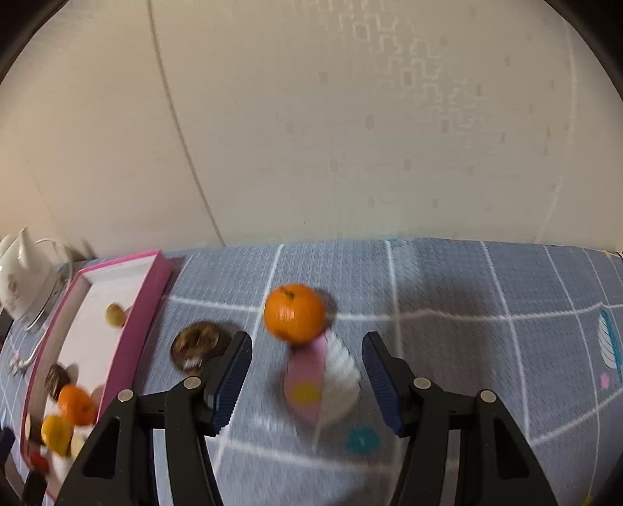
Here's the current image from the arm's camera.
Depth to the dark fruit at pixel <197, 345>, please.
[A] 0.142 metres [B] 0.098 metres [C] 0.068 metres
A

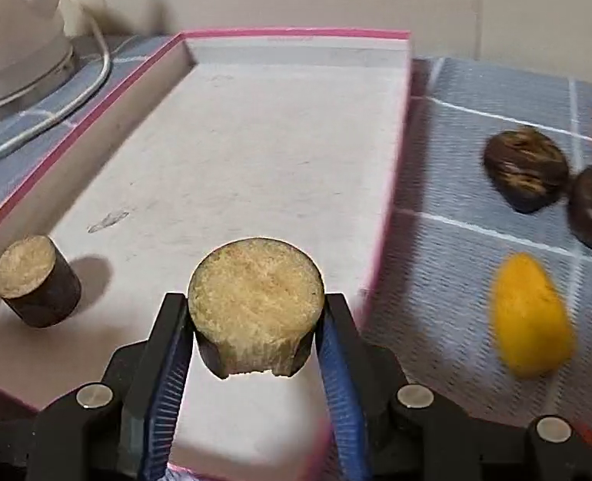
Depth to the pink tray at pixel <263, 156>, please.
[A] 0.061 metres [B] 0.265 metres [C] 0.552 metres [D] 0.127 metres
B

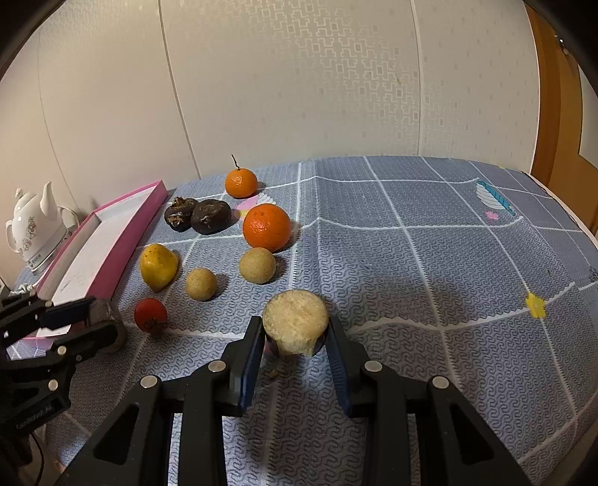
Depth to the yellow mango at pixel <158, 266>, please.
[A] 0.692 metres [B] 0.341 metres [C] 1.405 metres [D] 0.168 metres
D

